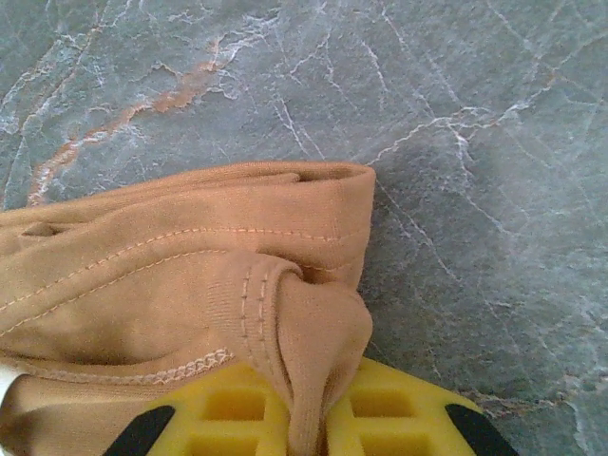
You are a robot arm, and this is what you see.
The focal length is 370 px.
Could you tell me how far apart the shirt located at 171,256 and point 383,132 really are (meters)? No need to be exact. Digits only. 0.06
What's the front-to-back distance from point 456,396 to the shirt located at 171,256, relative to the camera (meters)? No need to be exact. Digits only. 0.02
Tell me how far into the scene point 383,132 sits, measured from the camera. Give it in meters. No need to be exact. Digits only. 0.09
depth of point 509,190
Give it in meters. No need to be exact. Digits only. 0.08
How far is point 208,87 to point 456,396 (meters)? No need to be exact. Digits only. 0.09
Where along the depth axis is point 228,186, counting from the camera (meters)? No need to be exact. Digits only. 0.08
